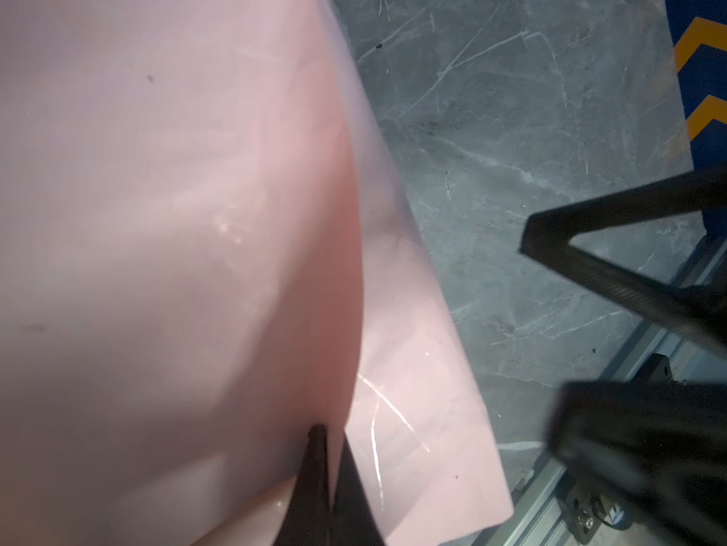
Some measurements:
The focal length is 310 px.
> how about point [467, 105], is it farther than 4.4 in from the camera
Yes.
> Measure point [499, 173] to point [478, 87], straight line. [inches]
2.3
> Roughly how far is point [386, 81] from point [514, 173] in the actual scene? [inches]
4.9
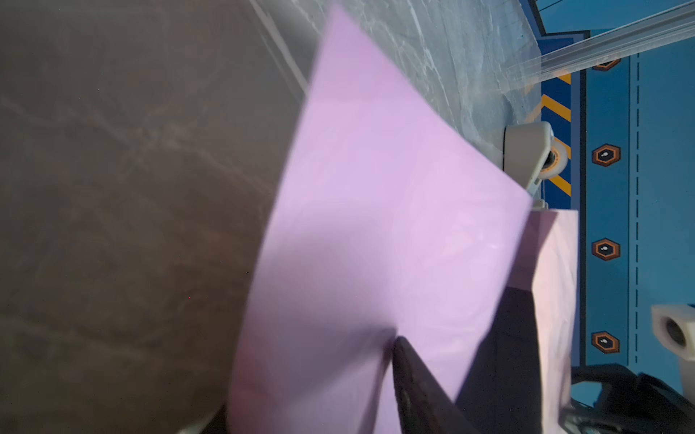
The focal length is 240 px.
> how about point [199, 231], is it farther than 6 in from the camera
No.
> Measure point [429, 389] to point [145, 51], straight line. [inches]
5.0
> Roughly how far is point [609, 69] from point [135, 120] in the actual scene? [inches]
33.2
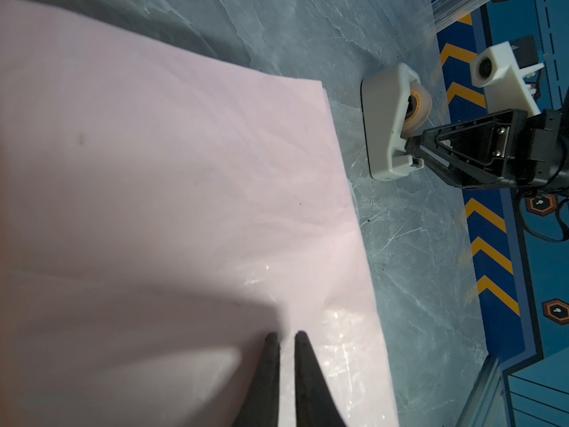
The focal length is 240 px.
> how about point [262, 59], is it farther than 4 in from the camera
Yes.
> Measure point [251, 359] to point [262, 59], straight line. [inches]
8.1
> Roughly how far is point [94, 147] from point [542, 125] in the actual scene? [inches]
12.9
